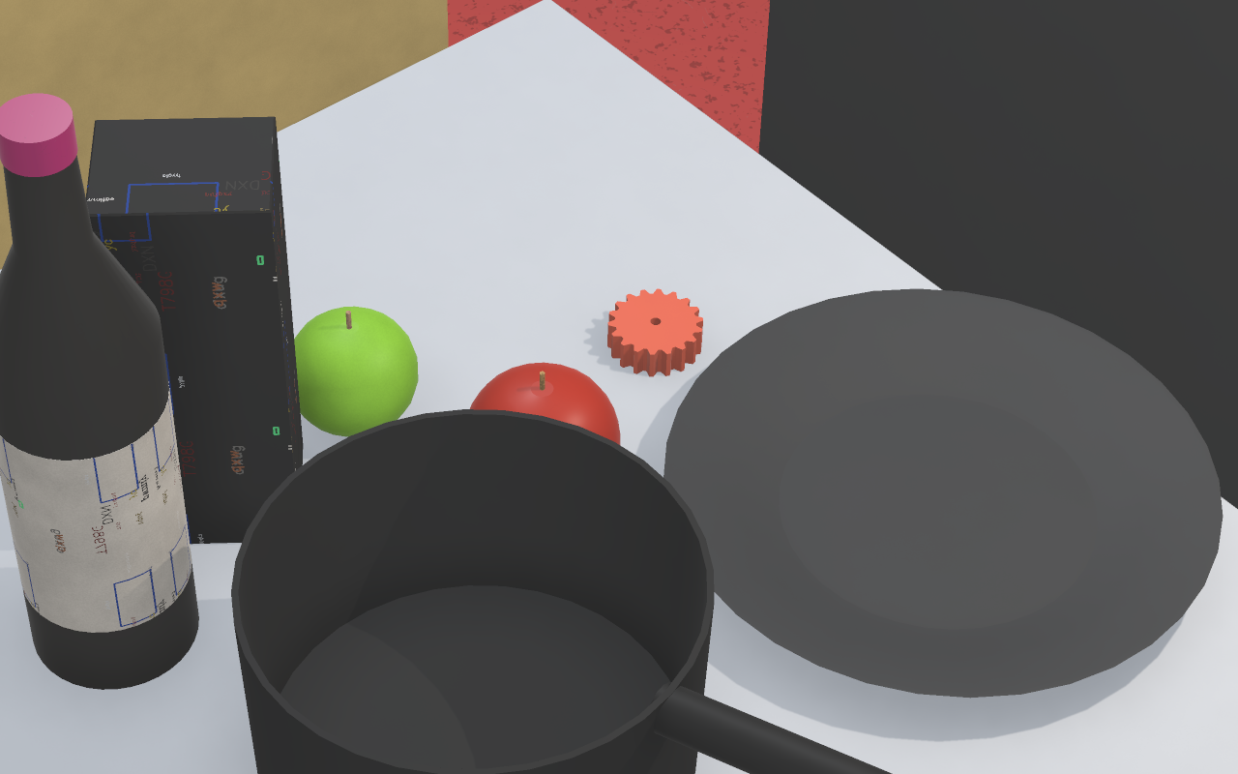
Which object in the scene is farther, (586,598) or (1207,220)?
(1207,220)

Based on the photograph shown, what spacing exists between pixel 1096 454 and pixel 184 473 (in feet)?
1.448

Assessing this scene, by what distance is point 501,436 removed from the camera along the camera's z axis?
1.232 m

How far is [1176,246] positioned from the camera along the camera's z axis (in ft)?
5.245

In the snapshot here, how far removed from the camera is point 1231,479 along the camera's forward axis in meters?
1.656

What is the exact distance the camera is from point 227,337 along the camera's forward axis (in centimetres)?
122.3

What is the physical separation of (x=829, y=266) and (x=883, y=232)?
1.175ft

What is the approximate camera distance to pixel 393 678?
1.258 m

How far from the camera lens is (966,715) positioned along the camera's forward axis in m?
1.256

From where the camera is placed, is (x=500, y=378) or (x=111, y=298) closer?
(x=111, y=298)

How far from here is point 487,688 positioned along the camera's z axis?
4.119 feet

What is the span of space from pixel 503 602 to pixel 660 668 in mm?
82

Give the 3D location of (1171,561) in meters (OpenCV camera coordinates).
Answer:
(0.258, 0.082, 1.301)

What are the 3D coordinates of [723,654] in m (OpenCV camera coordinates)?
(0.048, 0.123, 1.278)

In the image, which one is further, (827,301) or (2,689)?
(827,301)

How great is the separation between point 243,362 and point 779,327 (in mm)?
297

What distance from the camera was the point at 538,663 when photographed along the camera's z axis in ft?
4.155
